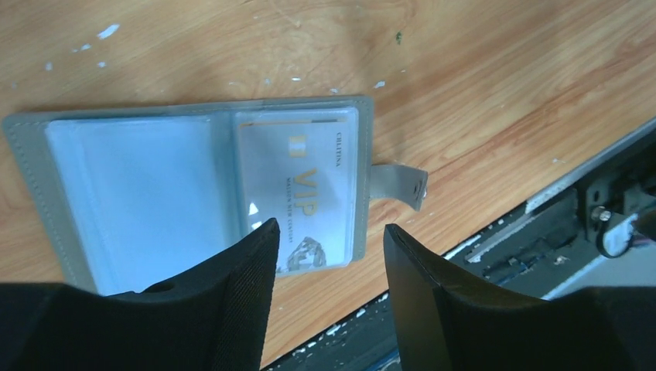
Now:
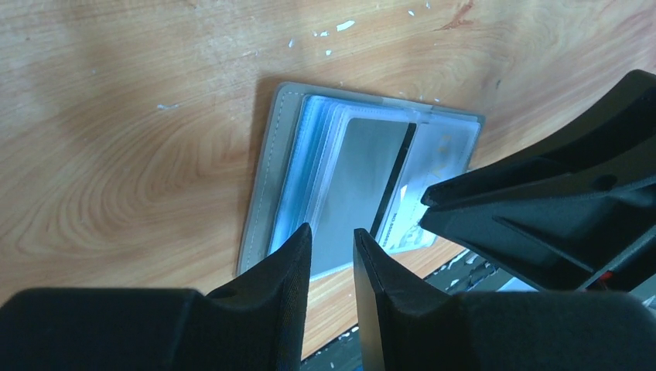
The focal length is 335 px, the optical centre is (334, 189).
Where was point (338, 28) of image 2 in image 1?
[101, 37]
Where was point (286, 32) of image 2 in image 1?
[36, 57]
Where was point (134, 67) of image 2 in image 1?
out of view
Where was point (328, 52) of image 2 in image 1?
[102, 65]
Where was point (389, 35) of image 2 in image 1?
[177, 25]
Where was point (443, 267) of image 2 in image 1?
hidden
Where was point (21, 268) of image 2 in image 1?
out of view
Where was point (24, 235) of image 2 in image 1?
out of view
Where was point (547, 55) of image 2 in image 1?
out of view
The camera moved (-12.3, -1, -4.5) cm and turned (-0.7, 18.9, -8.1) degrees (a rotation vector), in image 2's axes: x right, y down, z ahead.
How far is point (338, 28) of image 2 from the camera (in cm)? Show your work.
Same point in image 1: (101, 37)
Lens distortion: small
Without the rotation = (101, 37) rotated by (0.7, -18.9, 8.1) degrees = (-86, -78)
Shift in x = -86 − 338 = -424 px
Pixels from centre = -86 − 334 = -420 px
Depth = (focal length × move right − pixels from centre × move ahead) / shift = (335 × (-12.3) − (-420) × (-4.5)) / (-424) = (-4120.5 − 1890) / (-424) = -6010.5 / (-424) = 14.2 cm
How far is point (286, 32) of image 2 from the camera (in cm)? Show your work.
Same point in image 1: (36, 57)
Lens distortion: small
Without the rotation = (36, 57) rotated by (0.7, -18.9, 8.1) degrees = (-222, -87)
Shift in x = -222 − 286 = -508 px
Pixels from centre = -222 − 334 = -556 px
Depth = (focal length × move right − pixels from centre × move ahead) / shift = (335 × (-12.3) − (-556) × (-4.5)) / (-508) = (-4120.5 − 2502) / (-508) = -6622.5 / (-508) = 13.0 cm
